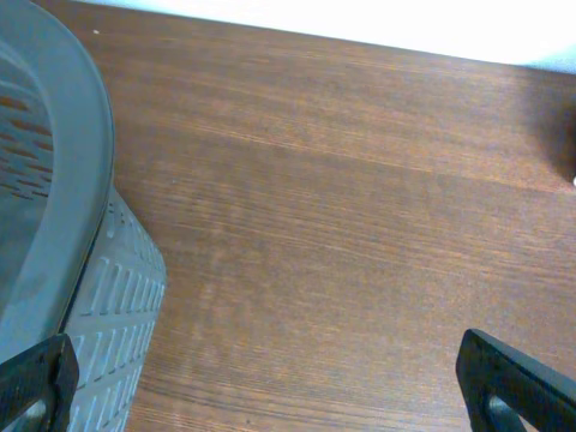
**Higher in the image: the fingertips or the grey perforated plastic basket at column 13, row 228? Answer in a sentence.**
The grey perforated plastic basket at column 13, row 228 is higher in the image.

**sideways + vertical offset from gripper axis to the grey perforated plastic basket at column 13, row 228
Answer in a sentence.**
Move the gripper 255 millimeters to the left and 107 millimeters down.

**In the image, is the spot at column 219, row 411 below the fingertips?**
Yes.

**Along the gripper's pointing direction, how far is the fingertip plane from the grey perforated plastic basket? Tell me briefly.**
About 268 millimeters.

